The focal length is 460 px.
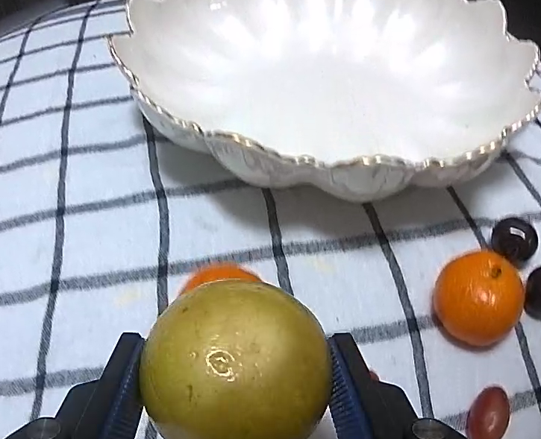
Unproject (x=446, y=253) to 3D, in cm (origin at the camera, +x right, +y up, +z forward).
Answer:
(9.9, -1.9, 24.3)

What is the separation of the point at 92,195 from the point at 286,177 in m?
0.125

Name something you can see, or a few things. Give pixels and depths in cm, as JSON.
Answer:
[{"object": "yellow-green guava", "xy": [235, 374], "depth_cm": 8.6}, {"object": "scalloped white bowl", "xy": [345, 171], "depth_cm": 19.9}]

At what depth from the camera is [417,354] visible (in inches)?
8.11

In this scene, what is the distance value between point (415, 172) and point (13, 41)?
0.407 metres

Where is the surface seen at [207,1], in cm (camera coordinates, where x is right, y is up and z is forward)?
(-4.8, 17.8, 34.1)

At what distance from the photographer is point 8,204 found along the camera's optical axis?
0.258m

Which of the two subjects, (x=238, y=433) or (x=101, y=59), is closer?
(x=238, y=433)

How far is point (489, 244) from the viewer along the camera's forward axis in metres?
0.246

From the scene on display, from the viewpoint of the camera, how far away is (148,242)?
0.805 feet

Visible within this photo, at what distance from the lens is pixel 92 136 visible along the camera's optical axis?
0.978 ft

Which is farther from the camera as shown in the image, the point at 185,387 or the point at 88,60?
the point at 88,60

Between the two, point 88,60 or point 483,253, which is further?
point 88,60

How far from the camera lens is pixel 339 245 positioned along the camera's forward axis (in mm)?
247

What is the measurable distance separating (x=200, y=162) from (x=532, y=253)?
206 millimetres

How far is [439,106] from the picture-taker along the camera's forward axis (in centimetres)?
31.0

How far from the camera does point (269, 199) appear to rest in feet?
0.874

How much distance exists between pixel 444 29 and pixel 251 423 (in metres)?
0.350
